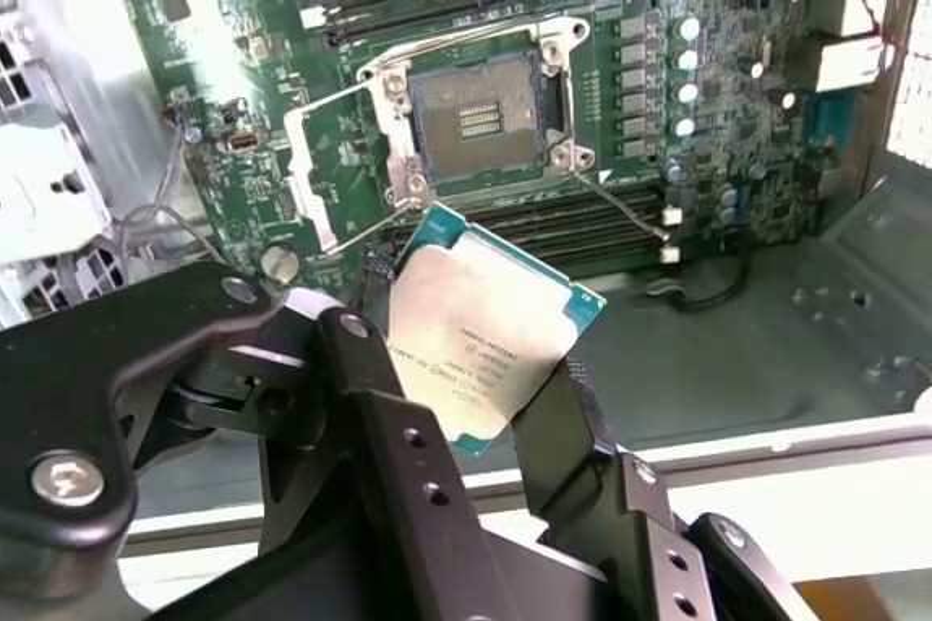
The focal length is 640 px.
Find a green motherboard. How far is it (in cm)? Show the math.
Position in the image: (333, 114)
Endpoints: (187, 149), (825, 149)
Apparent size = 825 - 187 = 638 px
Actual size ≈ 30.4 cm
Depth = focal length · actual size / apparent size = 640 · 30.4 / 638 = 30.5 cm
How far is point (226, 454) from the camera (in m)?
0.286
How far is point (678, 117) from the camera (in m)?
0.291
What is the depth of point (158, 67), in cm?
28.8
